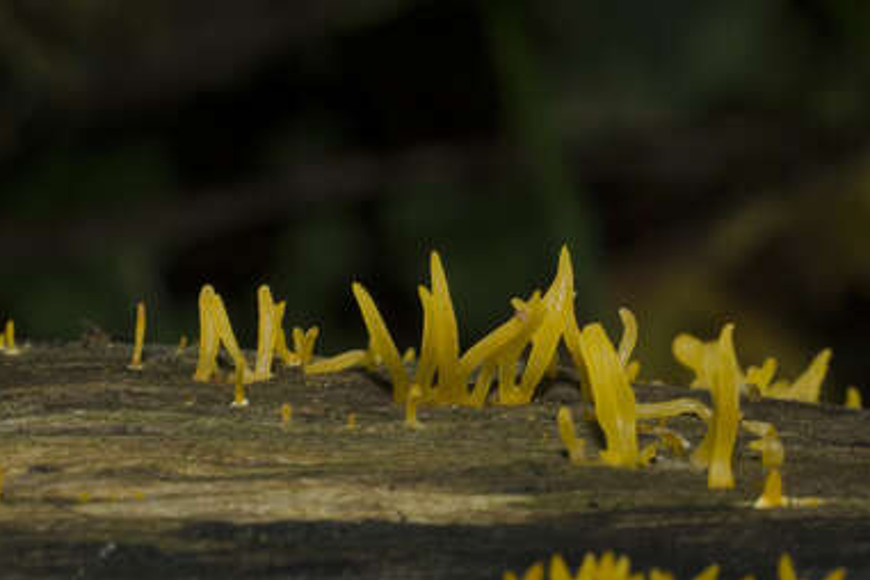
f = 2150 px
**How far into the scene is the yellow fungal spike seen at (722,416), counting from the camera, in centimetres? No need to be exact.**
13 cm

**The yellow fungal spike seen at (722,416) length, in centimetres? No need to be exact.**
1 cm

